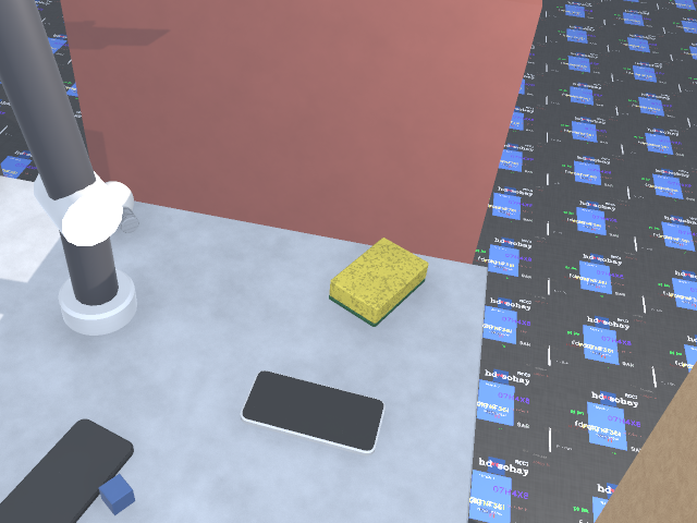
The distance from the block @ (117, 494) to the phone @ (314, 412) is 0.218 m.
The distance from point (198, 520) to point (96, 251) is 0.304 m.
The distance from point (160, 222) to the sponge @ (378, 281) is 0.320 m.
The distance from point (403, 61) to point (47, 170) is 0.615 m.
